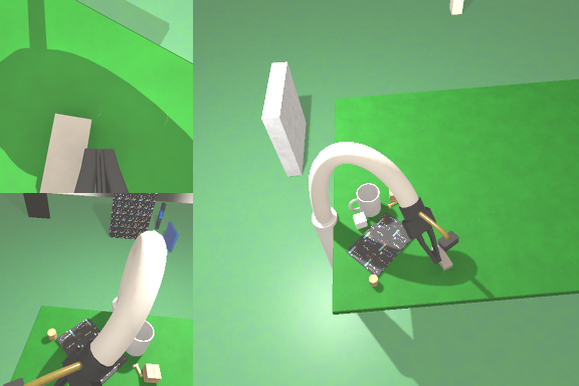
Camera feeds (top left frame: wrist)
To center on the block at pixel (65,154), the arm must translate left.
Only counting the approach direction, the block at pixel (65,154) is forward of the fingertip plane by 0.007 m.
